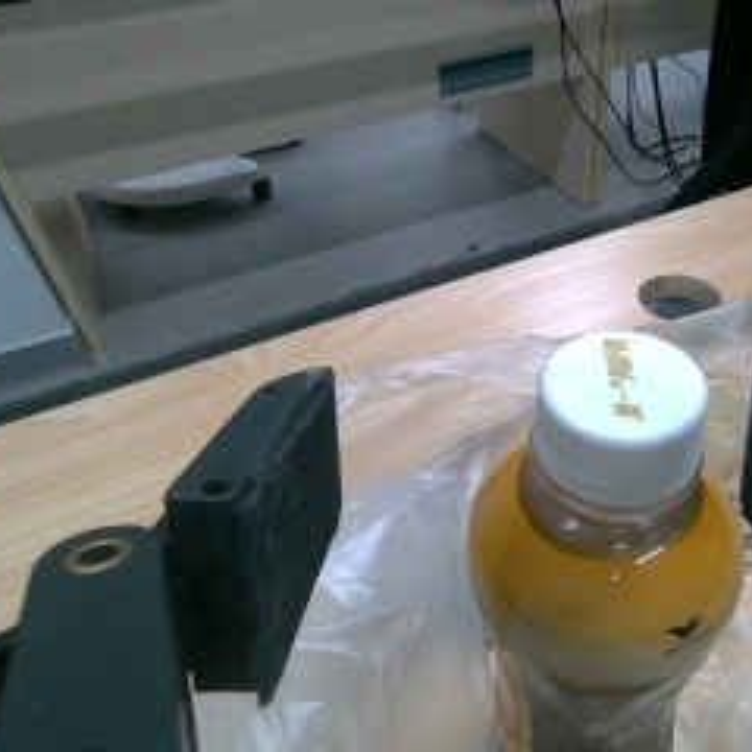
The answer for where the plastic bag at x=383, y=684 is vertically in the image relative to the bottle is down.
Vertical direction of the plastic bag at x=383, y=684 from the white cap at x=625, y=396 in the frame: down
from the camera's view, the bottle is, relative to the plastic bag at x=383, y=684, on the right.
From the camera's view, relative to the plastic bag at x=383, y=684, the white cap at x=625, y=396 is on the right.
